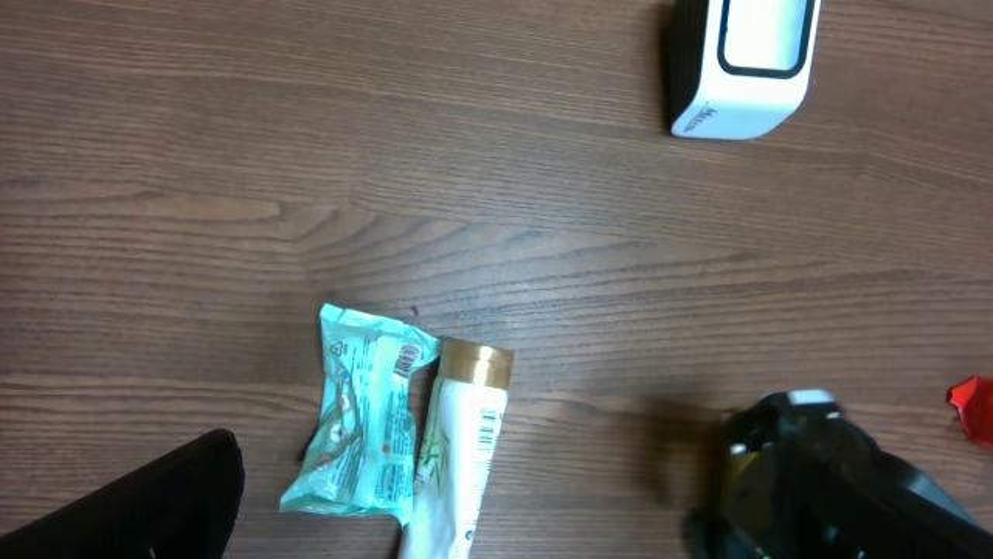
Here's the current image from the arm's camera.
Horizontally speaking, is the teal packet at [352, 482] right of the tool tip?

No.

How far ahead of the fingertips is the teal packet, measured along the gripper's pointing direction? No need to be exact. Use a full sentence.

The gripper's remaining advance to be level with the teal packet is 148 millimetres.

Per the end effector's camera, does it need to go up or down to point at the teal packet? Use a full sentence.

In the wrist camera image, pointing straight at the teal packet requires the gripper to move down.

